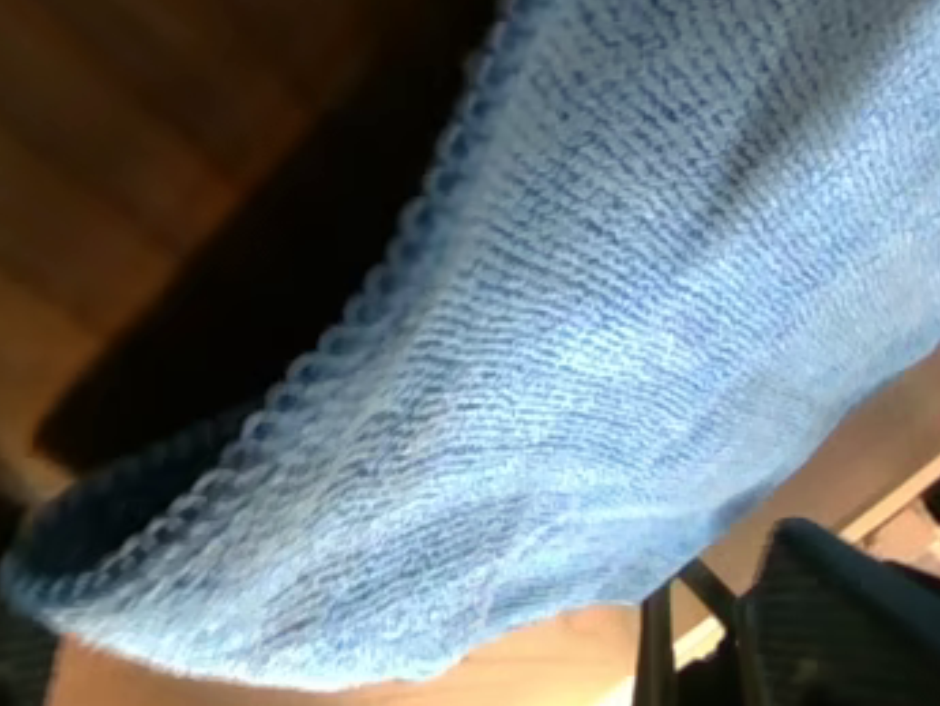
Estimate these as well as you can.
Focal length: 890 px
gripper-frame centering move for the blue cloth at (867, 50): right: 6.1 cm, up: 4.6 cm
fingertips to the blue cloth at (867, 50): 8.6 cm
